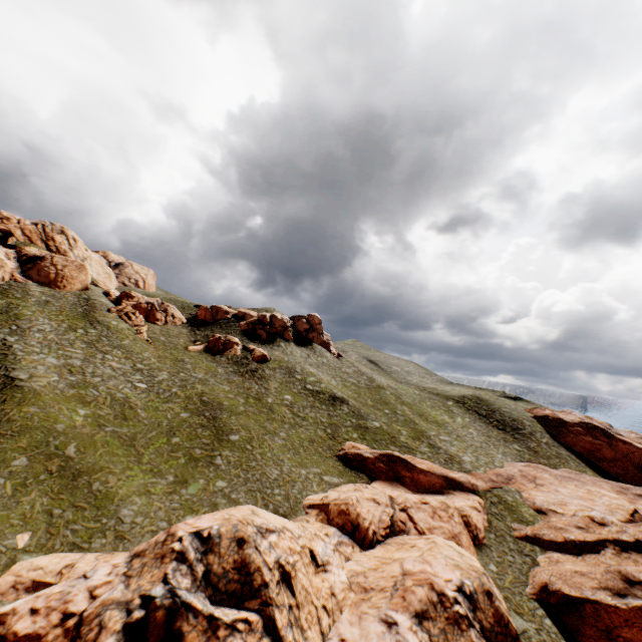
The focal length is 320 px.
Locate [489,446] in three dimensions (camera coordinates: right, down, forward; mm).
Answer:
(28495, 21350, 54438)

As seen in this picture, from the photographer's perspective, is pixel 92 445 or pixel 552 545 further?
pixel 552 545

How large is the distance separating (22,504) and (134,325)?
36.3 meters

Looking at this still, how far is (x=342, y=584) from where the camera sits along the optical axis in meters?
22.6

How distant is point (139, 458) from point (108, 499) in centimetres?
520

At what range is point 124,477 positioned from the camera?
27656 mm

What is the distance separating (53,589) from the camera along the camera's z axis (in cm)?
1555

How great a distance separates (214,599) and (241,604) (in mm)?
1472

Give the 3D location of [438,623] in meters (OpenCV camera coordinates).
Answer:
(6.99, 17.95, 19.05)

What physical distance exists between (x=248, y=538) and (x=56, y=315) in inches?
1802

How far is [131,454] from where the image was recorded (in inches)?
1198

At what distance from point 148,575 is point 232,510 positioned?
21.4 ft

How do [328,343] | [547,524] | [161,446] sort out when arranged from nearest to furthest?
[161,446] → [547,524] → [328,343]

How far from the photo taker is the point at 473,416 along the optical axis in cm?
6488

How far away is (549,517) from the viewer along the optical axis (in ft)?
125

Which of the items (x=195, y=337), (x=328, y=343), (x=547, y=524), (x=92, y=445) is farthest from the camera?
(x=328, y=343)

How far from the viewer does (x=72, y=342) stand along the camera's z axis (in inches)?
1690

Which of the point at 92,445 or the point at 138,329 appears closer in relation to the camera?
the point at 92,445

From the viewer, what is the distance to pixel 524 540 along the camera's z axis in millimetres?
34125

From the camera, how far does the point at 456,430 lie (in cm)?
5731

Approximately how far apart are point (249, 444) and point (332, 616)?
19.1 m

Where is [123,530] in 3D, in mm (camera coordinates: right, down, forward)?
(-14411, 15291, 23469)

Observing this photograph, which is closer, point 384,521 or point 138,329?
point 384,521
